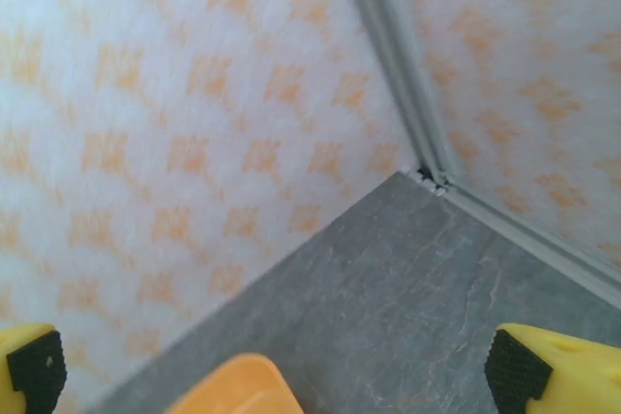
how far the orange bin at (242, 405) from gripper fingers 44.1 centimetres
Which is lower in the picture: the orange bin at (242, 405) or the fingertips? the orange bin at (242, 405)
